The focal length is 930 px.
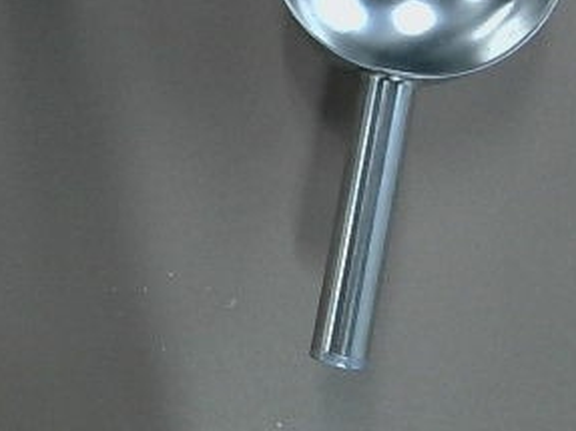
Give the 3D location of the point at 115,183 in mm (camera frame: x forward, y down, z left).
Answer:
(345, -12, 65)

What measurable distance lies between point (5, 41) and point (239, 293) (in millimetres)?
130

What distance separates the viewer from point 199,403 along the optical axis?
355 mm

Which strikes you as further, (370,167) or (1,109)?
(1,109)

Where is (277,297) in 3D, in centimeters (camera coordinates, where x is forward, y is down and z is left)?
(35.2, 3.1, 0.4)

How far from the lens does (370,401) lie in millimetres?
357

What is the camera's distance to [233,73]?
1.121 feet

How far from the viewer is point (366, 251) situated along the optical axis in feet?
0.980

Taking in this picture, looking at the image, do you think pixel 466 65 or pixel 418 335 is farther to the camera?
pixel 418 335

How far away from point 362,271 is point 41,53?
14.5 cm

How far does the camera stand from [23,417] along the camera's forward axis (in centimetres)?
35.4

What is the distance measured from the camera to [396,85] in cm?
30.0

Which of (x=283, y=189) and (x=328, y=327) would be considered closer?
(x=328, y=327)

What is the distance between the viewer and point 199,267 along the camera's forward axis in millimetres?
350

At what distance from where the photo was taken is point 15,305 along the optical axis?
349 millimetres

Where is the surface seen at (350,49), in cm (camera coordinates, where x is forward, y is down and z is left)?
(30.1, -5.4, -2.0)

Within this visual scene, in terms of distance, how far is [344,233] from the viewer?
0.985 ft

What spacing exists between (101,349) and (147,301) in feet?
0.085

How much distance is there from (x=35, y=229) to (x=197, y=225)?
0.203 ft

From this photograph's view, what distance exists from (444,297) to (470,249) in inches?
0.80

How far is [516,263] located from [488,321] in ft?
0.078
